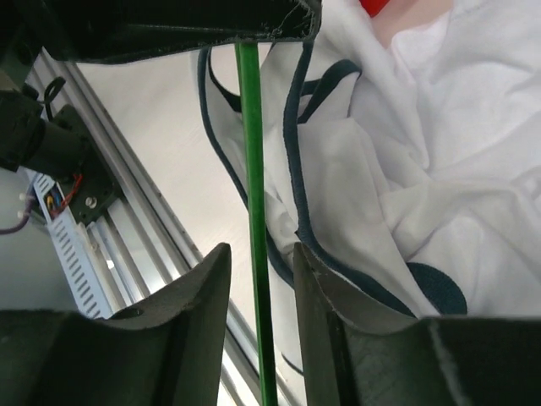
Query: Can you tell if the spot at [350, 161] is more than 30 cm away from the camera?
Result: No
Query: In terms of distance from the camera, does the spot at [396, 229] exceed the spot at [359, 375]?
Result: Yes
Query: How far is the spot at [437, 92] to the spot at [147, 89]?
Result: approx 35.1 cm
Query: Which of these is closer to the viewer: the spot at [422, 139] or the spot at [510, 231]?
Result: The nearer one is the spot at [510, 231].
